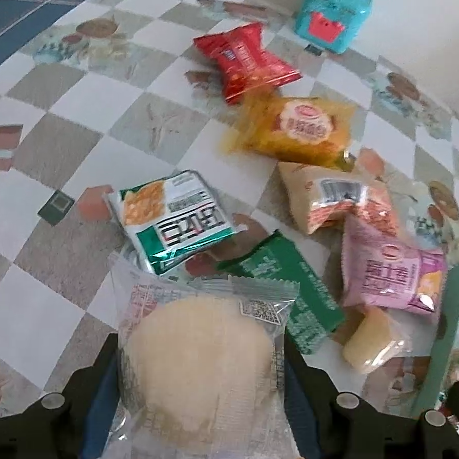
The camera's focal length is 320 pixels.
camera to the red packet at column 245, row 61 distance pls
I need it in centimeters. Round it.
23 centimeters.

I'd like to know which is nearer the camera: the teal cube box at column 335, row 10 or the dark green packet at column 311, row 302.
It looks like the dark green packet is nearer.

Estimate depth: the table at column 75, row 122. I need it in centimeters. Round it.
Roughly 24 centimeters from the viewpoint.

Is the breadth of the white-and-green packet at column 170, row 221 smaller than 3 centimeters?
No

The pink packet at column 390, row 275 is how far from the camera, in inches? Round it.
The pink packet at column 390, row 275 sits about 7 inches away.

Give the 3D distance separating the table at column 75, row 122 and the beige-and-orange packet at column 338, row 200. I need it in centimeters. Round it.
It's about 22 centimeters.

